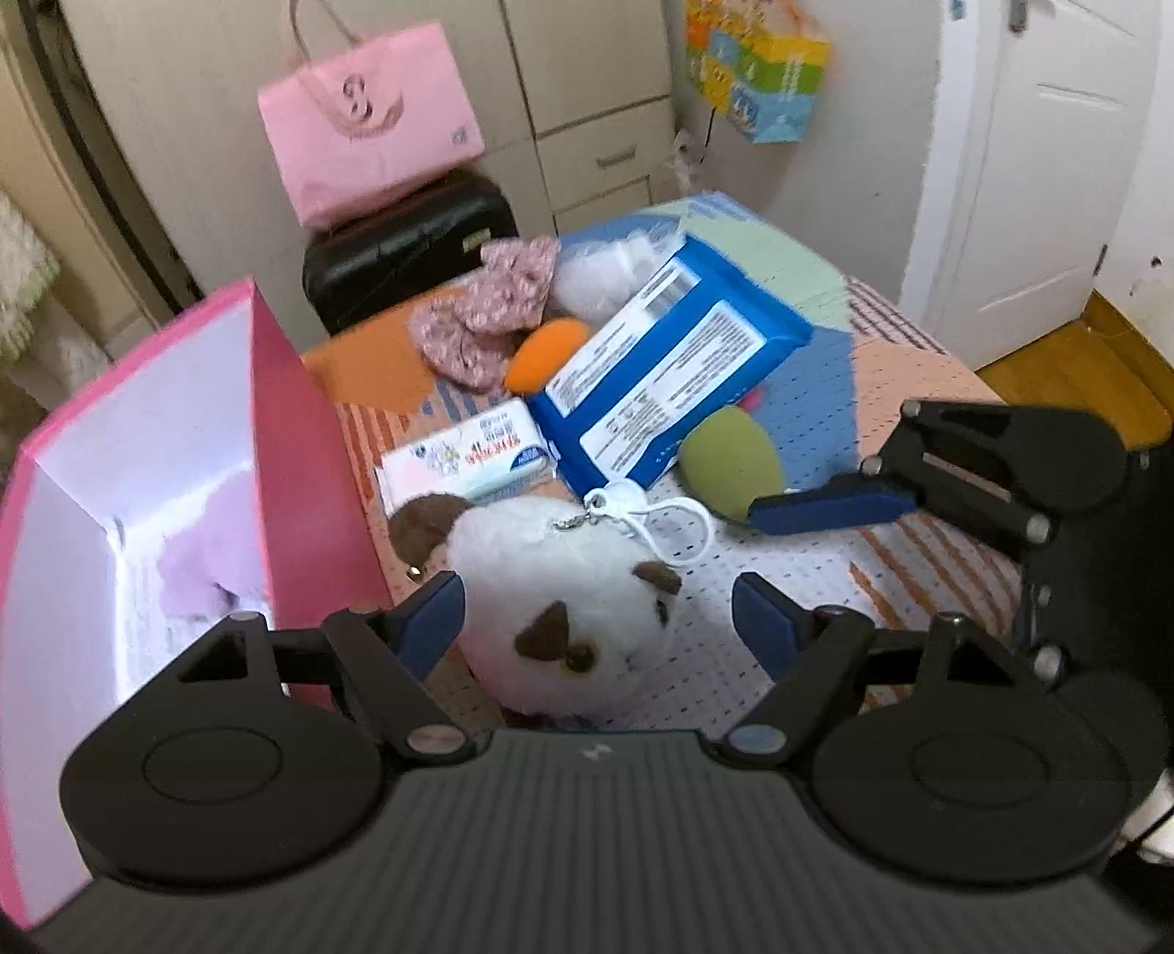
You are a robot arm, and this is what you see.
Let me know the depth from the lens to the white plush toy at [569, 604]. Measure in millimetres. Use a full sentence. Relative to the camera, the white plush toy at [569, 604] sits at a depth of 160 mm.
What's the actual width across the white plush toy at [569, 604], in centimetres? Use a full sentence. In reality, the white plush toy at [569, 604] is 6.2 cm wide.
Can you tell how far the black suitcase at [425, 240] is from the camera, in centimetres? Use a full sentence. From the lens, the black suitcase at [425, 240] is about 75.7 cm away.
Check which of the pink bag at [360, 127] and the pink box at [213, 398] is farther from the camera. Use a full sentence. Of the pink bag at [360, 127] and the pink box at [213, 398], the one farther from the camera is the pink bag.
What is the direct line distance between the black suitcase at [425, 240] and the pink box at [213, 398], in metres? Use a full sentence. Measured point to point, the black suitcase at [425, 240] and the pink box at [213, 398] are 0.577 m apart.
